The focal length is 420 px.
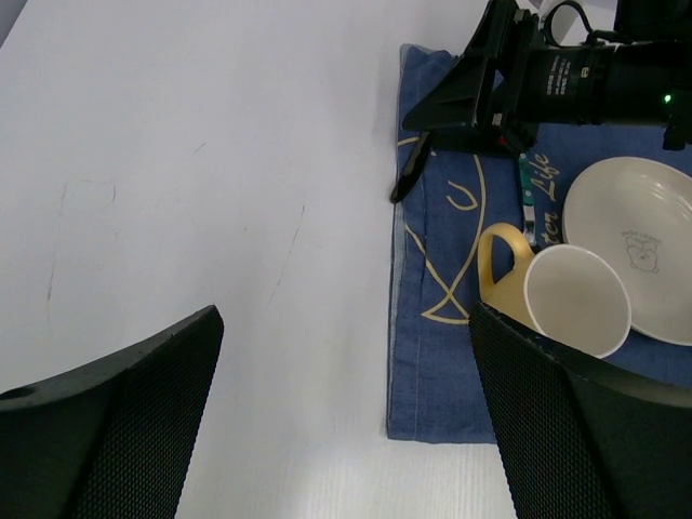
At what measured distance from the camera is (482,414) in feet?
1.115

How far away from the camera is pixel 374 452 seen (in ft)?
1.074

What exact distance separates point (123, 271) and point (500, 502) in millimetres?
354

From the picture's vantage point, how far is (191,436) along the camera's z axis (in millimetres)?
120

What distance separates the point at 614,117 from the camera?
301mm

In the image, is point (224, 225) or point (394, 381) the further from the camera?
point (224, 225)

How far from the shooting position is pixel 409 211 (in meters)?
0.402

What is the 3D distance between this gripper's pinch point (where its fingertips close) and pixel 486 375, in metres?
0.051

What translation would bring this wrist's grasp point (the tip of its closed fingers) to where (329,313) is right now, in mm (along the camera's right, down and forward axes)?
(-16, 25, 212)

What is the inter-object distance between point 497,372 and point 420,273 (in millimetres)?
260

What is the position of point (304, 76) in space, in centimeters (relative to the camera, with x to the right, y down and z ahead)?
(-4.8, -19.8, 44.6)

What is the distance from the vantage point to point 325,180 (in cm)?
40.6

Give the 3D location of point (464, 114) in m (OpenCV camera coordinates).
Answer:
(0.092, -0.120, 0.339)

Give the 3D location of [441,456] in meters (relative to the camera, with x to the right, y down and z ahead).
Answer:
(0.073, 0.154, 0.333)

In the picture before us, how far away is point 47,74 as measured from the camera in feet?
1.319

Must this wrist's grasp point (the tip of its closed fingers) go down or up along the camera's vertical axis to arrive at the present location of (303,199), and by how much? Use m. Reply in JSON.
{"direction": "up", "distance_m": 0.077}

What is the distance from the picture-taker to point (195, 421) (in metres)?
0.123

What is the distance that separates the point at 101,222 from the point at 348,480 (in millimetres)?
294

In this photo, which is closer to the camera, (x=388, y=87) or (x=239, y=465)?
(x=239, y=465)

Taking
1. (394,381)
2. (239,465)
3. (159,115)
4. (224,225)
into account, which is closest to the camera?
(239,465)

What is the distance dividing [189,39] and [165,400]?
17.69 inches

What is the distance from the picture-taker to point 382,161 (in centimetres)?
42.3

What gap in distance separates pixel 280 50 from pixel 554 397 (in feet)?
1.516

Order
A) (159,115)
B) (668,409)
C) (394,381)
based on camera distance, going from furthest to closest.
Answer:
(159,115), (394,381), (668,409)

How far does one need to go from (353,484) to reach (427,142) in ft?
1.058

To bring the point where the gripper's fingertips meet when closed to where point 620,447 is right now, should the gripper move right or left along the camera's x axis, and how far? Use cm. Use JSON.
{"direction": "right", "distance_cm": 4.6}
